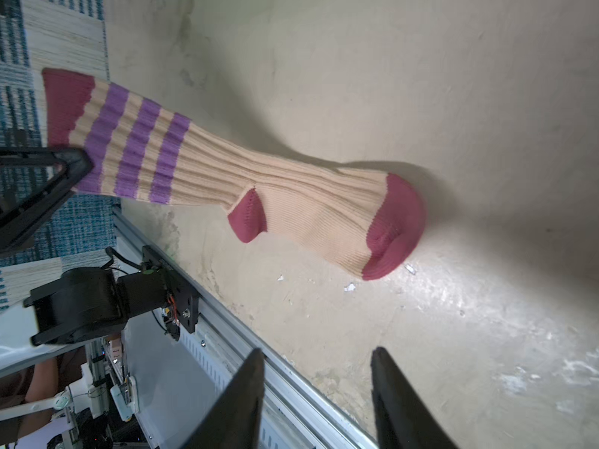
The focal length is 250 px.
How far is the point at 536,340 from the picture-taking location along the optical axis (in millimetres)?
122

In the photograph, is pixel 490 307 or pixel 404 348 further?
pixel 404 348

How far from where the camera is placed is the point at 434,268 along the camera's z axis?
151mm

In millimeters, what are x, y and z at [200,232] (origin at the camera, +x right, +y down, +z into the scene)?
(-133, 11, 356)

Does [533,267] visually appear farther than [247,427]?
Yes

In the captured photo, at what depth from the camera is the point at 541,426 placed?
4.94 inches

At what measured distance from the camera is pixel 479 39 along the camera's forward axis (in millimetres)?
120

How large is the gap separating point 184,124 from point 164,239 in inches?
11.24

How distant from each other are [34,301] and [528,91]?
51.7cm

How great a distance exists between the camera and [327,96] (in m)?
0.19

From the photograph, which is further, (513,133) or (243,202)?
(243,202)

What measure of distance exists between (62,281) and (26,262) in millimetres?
342

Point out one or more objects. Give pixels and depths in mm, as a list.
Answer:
- beige table [506,116]: 117 mm

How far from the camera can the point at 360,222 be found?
182 millimetres

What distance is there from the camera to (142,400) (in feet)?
2.30

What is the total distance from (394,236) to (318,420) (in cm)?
19.6

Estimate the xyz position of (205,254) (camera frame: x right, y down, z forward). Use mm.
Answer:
(-127, 38, 356)

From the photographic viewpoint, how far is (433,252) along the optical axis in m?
0.15
